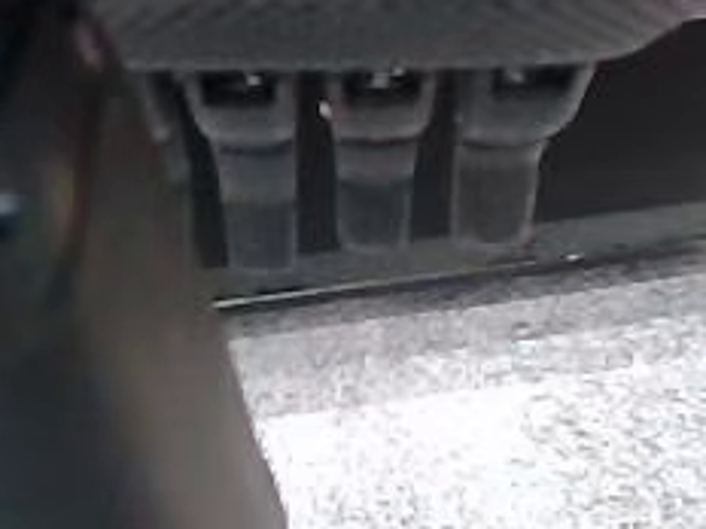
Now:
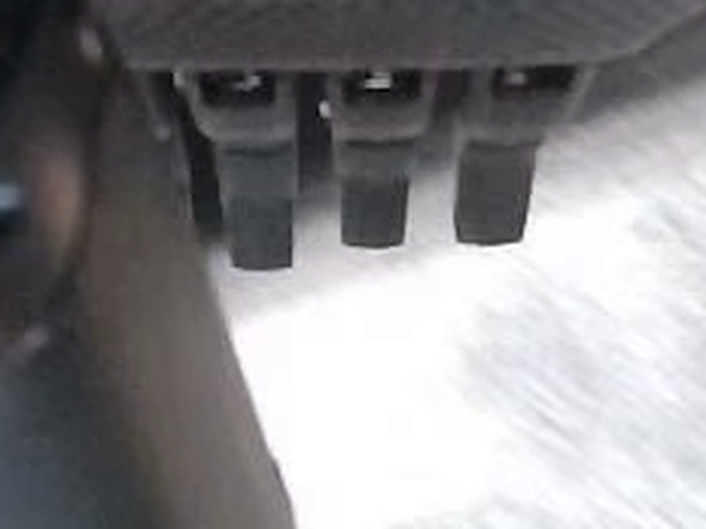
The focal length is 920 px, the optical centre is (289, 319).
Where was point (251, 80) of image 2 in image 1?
on the gripper
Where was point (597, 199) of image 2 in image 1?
[483, 385]
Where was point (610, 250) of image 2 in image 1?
[490, 448]
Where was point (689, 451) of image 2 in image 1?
out of view
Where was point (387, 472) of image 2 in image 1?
out of view
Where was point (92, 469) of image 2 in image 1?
on the gripper
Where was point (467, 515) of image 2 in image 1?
out of view
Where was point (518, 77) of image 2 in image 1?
on the gripper
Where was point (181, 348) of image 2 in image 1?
on the gripper
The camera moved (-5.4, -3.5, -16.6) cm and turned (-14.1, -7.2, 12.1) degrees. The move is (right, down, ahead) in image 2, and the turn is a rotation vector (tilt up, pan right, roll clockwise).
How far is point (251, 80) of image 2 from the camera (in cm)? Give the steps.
Match in image 1: it moves with the camera, so can't triangulate
Depth ≈ 11.9 cm
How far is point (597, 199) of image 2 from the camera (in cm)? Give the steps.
Match in image 1: (483, 385)
Lens distortion: small
With the camera's turn undone = (483, 385) rotated by (14.1, 7.2, -12.1) degrees = (598, 99)
Disparity in y = 99 - 199 = -100 px
Pixels from centre = 99 - 319 = -220 px
Depth = (focal length × move down - pixels from centre × move ahead) / disparity = (920 × (-3.5) - (-220) × (-16.6)) / (-100) = (-3220 - 3652) / (-100) = -6872 / (-100) = 68.7 cm
